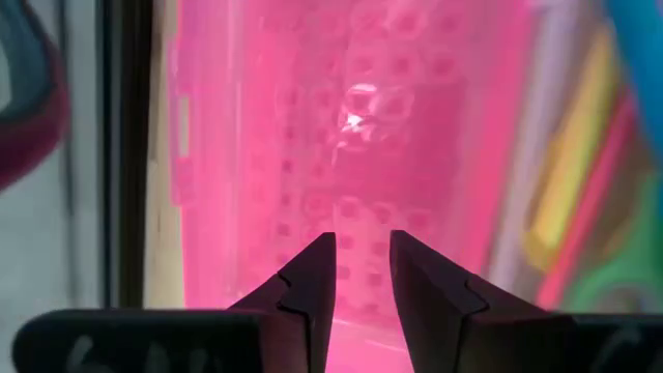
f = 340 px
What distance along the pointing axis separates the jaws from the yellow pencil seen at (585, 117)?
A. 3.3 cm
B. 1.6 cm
A. 3.3 cm
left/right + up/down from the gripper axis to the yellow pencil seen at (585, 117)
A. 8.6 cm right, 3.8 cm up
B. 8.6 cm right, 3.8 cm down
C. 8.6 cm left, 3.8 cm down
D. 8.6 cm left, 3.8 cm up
A. 8.6 cm right, 3.8 cm up
